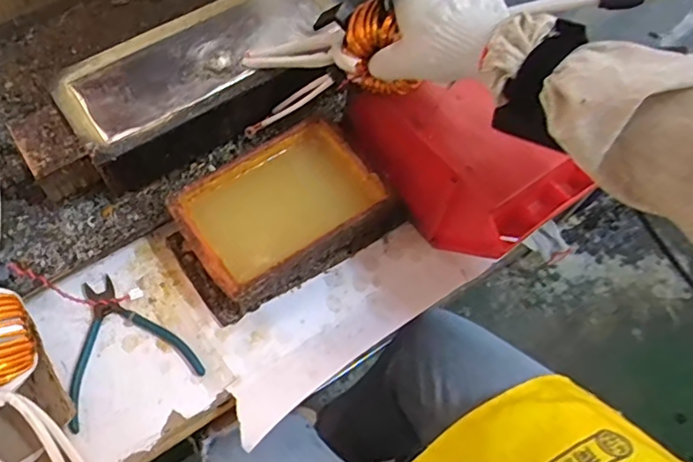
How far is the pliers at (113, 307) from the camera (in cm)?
53.8
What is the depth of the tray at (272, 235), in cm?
57.6
